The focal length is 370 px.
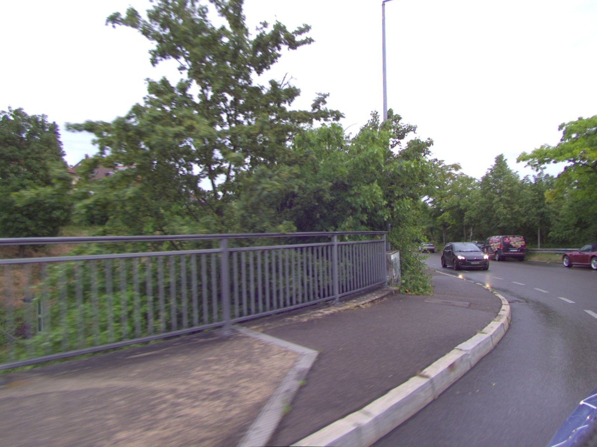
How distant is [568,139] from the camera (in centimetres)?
2010

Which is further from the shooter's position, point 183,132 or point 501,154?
point 501,154

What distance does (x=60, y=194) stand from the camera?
620 centimetres

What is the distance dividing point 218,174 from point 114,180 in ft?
6.81

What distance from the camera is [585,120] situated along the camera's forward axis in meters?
20.4

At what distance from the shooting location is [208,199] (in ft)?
23.3

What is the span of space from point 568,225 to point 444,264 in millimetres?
17896

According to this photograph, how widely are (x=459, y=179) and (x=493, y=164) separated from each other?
32.1 ft

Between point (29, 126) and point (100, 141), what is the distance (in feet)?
107

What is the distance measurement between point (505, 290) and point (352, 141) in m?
6.09

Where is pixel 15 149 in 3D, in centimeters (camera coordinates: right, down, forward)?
(-2234, -564, 2898)

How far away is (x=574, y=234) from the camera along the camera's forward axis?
2985 centimetres

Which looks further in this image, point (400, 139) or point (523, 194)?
point (523, 194)

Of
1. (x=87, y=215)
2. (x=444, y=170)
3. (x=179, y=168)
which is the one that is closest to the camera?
(x=87, y=215)

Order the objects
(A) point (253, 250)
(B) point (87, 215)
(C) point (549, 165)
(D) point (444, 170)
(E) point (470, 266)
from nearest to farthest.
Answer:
(A) point (253, 250), (B) point (87, 215), (E) point (470, 266), (C) point (549, 165), (D) point (444, 170)

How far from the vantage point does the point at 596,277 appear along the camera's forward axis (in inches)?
530

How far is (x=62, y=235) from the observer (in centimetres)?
339

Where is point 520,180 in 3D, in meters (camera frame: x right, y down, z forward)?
(19.23, -3.62, 32.23)

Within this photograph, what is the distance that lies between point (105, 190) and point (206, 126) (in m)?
2.26

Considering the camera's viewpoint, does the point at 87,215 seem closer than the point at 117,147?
Yes

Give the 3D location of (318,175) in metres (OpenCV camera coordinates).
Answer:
(0.43, -1.01, 8.07)

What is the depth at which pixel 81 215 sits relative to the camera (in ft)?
17.8

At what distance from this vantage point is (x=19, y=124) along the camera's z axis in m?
29.4
